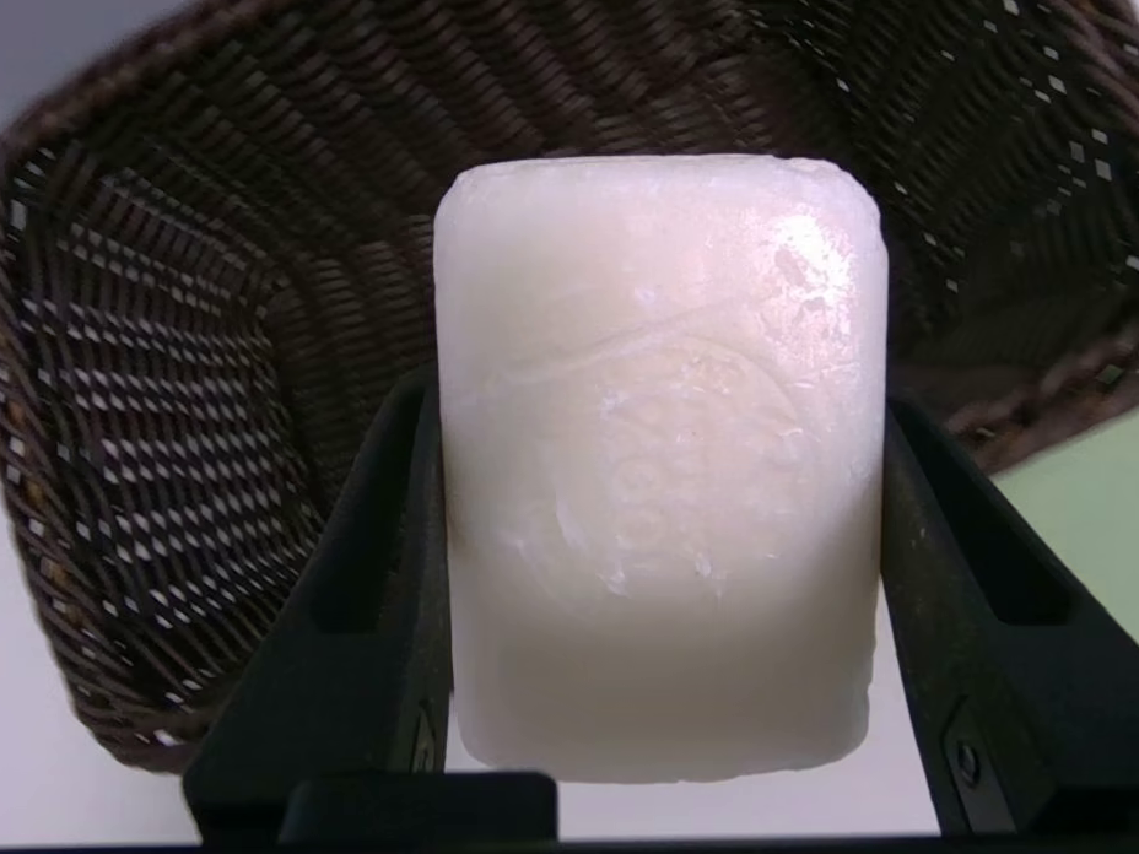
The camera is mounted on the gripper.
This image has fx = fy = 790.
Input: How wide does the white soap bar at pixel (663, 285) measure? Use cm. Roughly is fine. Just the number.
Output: 6
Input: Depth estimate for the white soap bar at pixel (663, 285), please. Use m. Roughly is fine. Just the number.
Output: 0.11
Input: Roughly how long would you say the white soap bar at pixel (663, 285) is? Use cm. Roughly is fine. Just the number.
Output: 9
